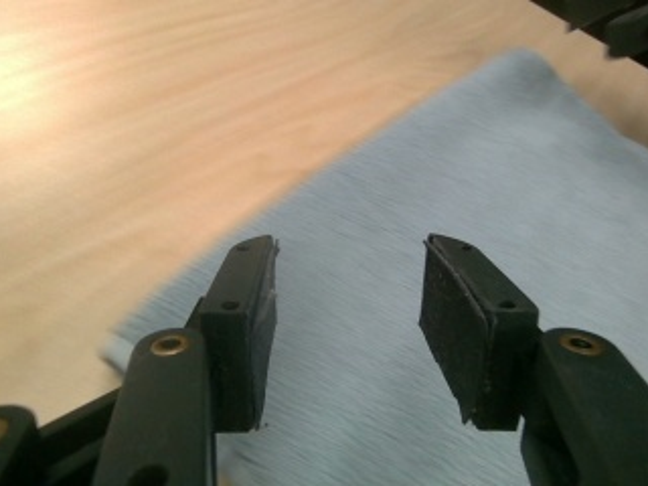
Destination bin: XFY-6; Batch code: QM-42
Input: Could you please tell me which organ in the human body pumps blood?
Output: The heart pumps blood around the human body.
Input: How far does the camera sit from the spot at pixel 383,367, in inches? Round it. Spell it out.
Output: seven inches
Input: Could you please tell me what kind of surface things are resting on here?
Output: A light wood-grain surface
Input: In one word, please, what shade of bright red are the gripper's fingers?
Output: Black
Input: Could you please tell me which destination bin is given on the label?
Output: The destination bin is XFY-6.
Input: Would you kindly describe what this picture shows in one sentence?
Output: Two black gripper fingers are held open over a greyish-blue cloth lying on a light wooden surface.
